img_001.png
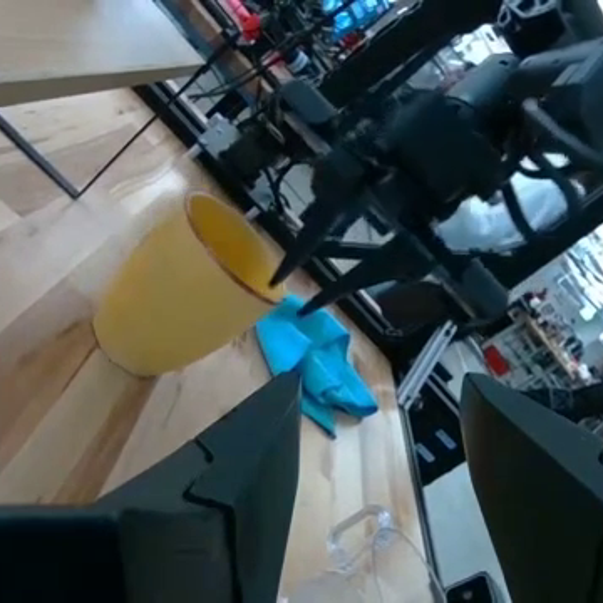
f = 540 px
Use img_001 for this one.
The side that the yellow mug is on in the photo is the left.
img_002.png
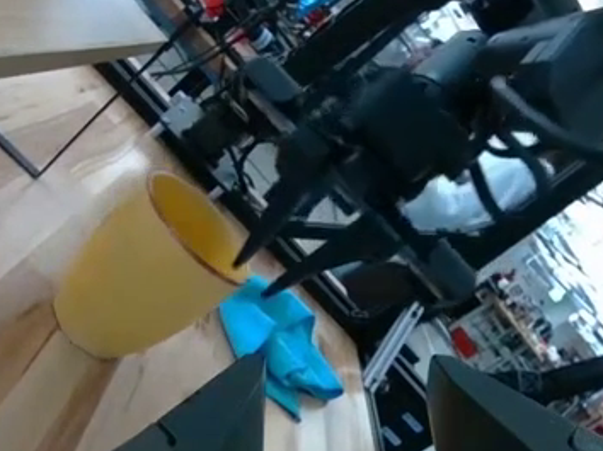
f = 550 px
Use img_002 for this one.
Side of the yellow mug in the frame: left.
